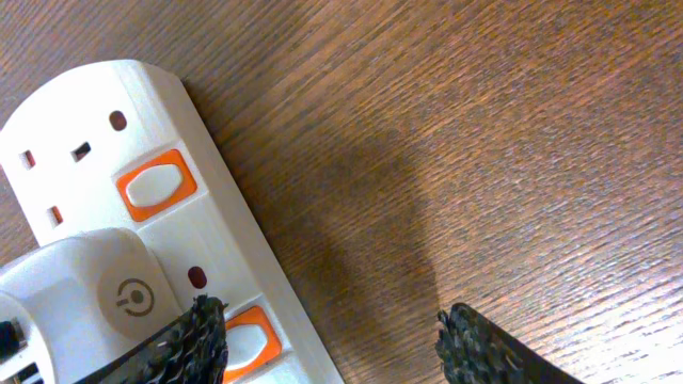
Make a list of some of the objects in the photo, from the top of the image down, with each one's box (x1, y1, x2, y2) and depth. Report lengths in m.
white power strip: [0, 60, 343, 383]; 0.108 m
white power adapter: [0, 229, 181, 383]; 0.075 m

